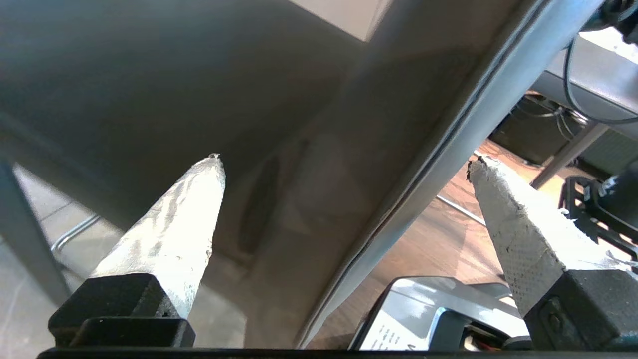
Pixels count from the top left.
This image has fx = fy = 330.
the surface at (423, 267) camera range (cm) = 96.7
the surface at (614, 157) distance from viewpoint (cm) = 142.2
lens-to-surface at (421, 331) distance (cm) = 55.5
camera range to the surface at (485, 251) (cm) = 108.3
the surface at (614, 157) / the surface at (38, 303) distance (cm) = 206.0
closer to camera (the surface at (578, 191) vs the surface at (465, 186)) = surface at (578, 191)
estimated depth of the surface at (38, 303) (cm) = 63.2
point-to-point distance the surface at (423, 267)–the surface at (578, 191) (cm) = 48.4
